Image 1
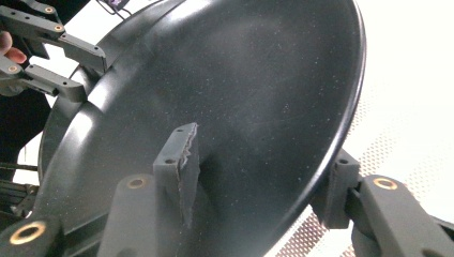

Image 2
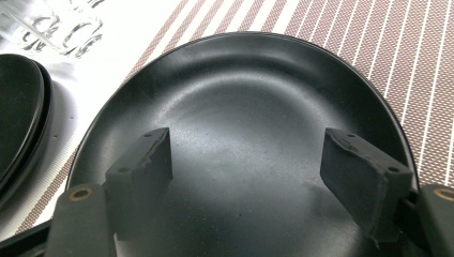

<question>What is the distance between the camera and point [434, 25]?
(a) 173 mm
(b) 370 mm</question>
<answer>a</answer>
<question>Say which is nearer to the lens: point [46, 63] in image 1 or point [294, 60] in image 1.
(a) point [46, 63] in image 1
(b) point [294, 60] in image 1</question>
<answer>b</answer>
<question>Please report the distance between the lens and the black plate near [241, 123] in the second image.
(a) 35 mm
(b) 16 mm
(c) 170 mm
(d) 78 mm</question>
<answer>c</answer>
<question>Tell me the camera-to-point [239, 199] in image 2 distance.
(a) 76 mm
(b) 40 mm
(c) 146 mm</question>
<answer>c</answer>
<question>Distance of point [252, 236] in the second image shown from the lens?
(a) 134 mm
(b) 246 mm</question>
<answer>a</answer>
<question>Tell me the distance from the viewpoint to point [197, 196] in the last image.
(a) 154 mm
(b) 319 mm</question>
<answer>a</answer>
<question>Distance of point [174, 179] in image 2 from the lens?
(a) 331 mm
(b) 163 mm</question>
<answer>b</answer>
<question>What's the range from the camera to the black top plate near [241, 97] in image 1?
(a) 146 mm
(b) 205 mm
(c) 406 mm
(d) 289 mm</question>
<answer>a</answer>
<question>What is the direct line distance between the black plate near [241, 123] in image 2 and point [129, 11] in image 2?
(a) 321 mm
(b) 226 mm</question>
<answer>b</answer>
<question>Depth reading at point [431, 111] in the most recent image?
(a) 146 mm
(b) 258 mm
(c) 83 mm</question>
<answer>a</answer>
